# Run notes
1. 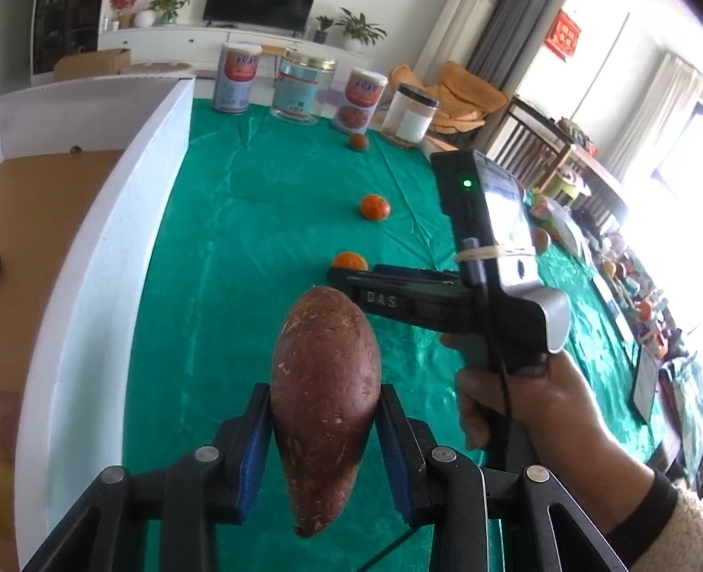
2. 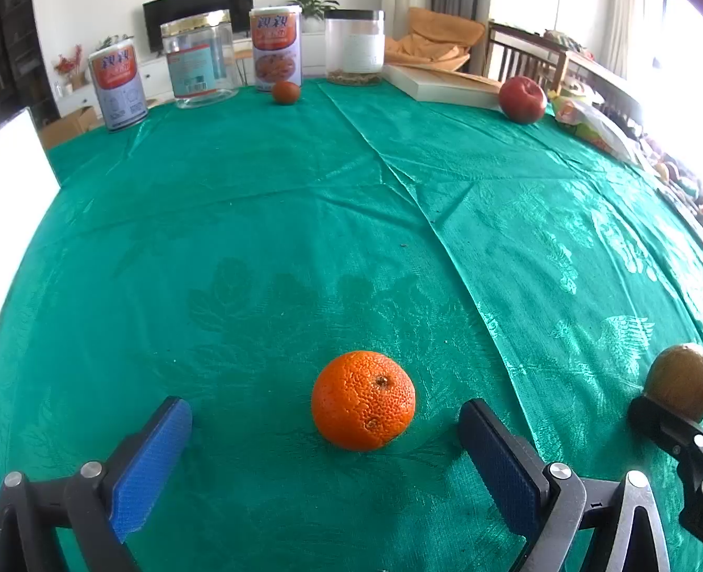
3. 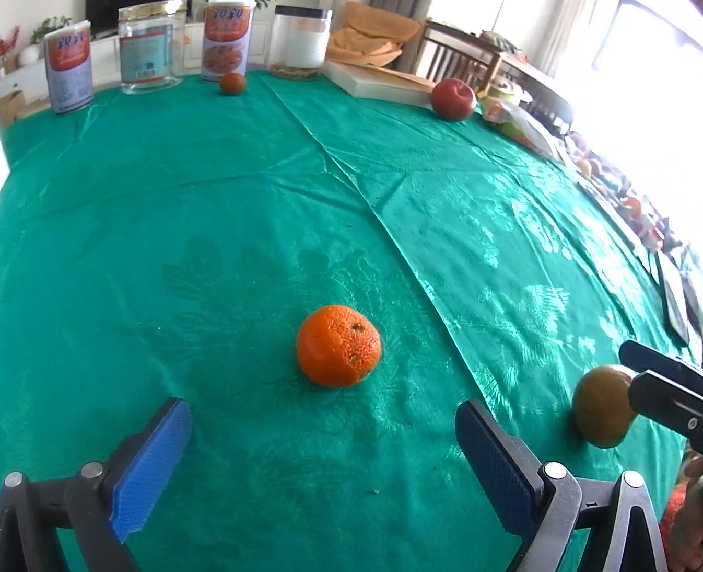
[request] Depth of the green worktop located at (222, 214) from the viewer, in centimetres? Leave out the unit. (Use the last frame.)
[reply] 17.7
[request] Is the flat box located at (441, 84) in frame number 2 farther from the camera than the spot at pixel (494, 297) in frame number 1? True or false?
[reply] true
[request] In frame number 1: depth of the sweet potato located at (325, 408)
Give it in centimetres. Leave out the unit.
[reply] 9.1
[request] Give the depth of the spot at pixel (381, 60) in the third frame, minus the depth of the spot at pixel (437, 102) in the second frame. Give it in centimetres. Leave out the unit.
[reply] 115.3
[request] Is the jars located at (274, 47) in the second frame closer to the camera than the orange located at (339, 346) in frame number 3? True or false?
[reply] false
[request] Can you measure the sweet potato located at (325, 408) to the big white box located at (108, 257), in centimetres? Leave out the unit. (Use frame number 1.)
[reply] 12.9
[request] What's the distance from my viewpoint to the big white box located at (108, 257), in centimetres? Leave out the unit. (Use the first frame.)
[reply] 12.5
